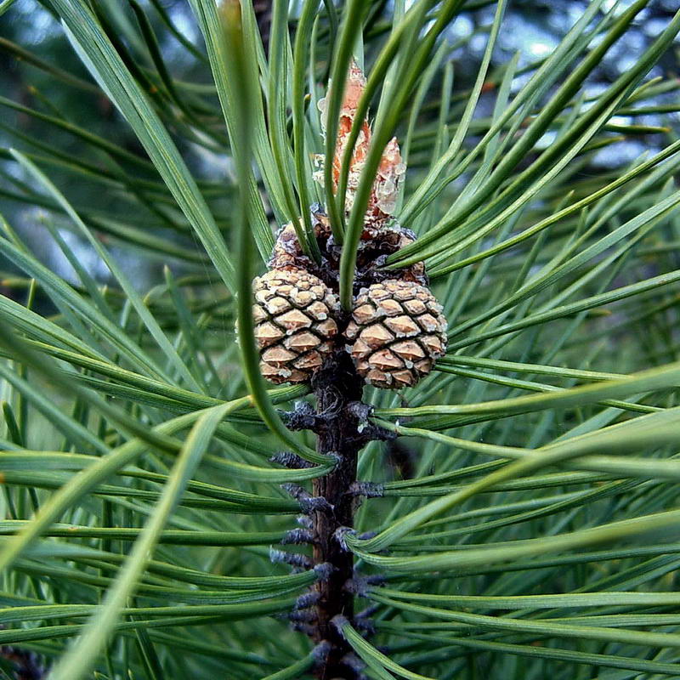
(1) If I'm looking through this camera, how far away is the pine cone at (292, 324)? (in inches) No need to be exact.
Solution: 6 in
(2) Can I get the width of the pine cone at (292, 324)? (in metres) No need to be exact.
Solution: 0.01 m
